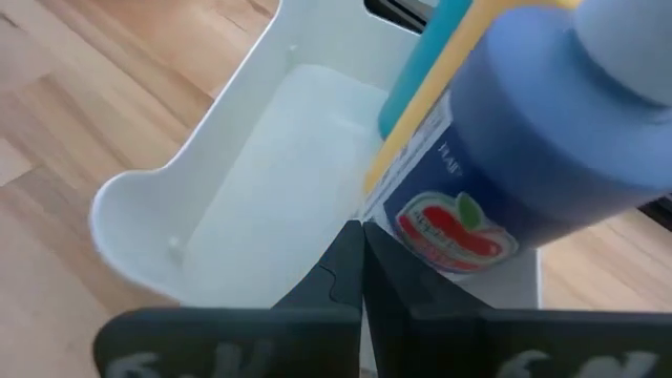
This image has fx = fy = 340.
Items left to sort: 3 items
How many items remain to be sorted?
There are 3 items left to sort.
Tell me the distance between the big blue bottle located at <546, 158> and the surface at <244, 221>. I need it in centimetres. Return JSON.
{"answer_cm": 14.9}
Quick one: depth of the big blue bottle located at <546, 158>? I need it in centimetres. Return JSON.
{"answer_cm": 6.0}
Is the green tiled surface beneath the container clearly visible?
The visible surface is not green tile; it has a light brown wood-plank appearance.
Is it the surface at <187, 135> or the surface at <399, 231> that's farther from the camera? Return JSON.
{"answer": "surface at <187, 135>"}
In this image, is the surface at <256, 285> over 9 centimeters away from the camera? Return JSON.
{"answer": true}
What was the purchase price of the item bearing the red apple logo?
The photograph cannot show its price.
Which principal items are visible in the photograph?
A white bin, a blue bottle, yellow and teal objects, and a black gripper.
